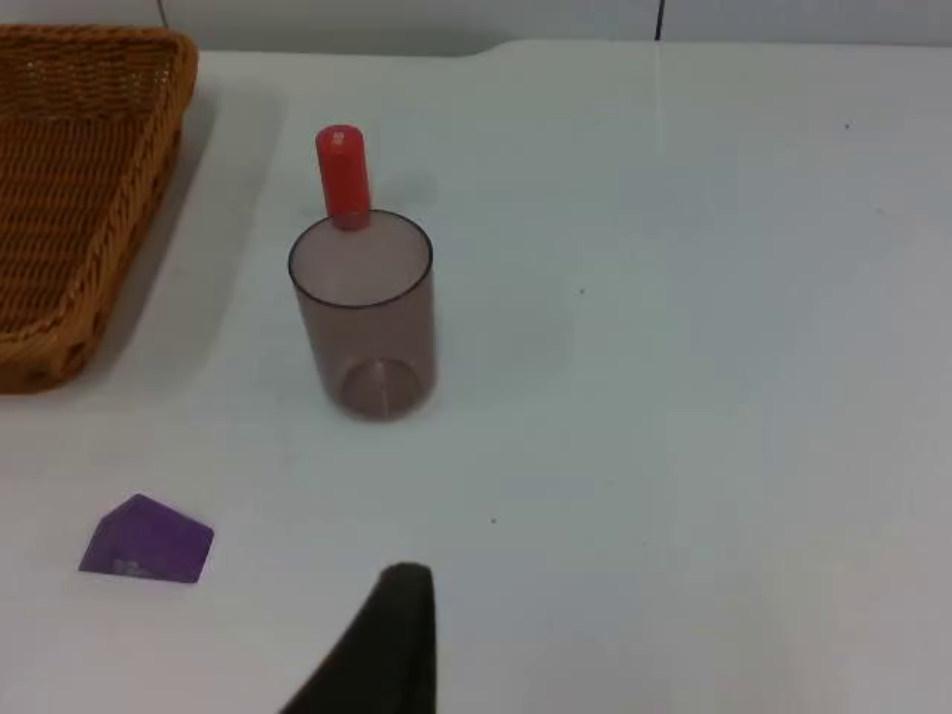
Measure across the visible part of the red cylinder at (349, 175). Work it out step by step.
Real size ≈ 2.8 cm
Edge pixels: (321, 180), (367, 173)
Apparent size = √((367 - 321)² + (180 - 173)²) = 47 px
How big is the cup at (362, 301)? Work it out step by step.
Real size ≈ 10.1 cm
Edge pixels: (358, 228), (370, 418)
Apparent size = √((370 - 358)² + (418 - 228)²) = 190 px
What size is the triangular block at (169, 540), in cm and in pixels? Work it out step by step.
Real size ≈ 5.9 cm
Edge pixels: (93, 531), (212, 545)
Apparent size = √((212 - 93)² + (545 - 531)²) = 120 px
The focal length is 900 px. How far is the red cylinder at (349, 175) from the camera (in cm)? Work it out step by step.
Depth = focal length · real size / apparent size = 900 · 2.8 / 47 = 53.6 cm
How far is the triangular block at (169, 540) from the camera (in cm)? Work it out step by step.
Depth = focal length · real size / apparent size = 900 · 5.9 / 120 = 44.2 cm
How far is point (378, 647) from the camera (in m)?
0.093
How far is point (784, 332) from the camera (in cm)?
52.4
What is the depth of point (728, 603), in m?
0.415
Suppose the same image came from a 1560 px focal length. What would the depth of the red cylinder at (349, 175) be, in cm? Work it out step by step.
Depth = focal length · real size / apparent size = 1560 · 2.8 / 47 = 92.9 cm
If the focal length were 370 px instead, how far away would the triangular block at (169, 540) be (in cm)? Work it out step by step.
Depth = focal length · real size / apparent size = 370 · 5.9 / 120 = 18.2 cm
